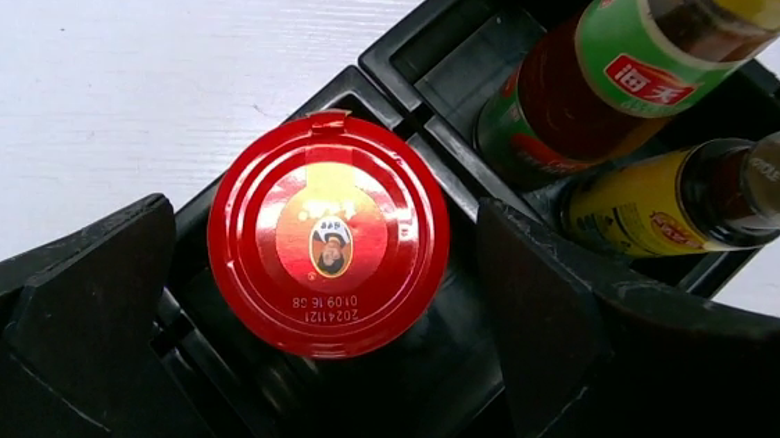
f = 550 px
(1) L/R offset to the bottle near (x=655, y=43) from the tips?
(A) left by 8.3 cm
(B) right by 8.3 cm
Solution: (B)
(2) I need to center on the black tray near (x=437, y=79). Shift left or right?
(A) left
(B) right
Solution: (B)
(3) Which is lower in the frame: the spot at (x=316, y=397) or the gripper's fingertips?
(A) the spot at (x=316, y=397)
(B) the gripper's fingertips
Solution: (A)
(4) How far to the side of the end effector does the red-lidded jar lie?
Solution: right by 0.2 cm
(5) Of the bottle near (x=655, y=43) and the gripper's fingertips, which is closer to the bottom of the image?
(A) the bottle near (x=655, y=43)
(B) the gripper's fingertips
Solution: (B)
